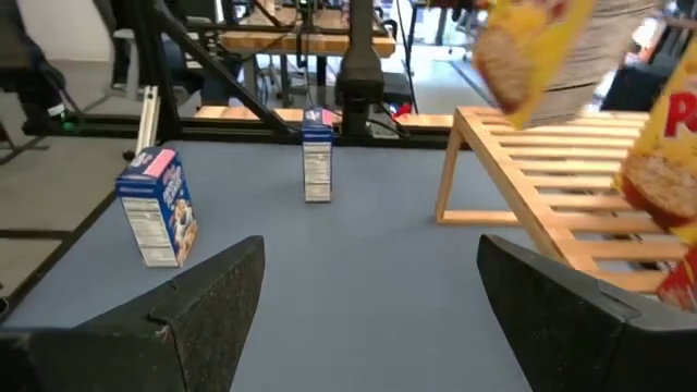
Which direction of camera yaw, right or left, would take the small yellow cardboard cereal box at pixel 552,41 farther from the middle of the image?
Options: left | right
left
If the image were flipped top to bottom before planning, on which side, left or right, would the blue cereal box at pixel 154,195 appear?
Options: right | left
left
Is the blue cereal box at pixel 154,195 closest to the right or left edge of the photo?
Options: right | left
left
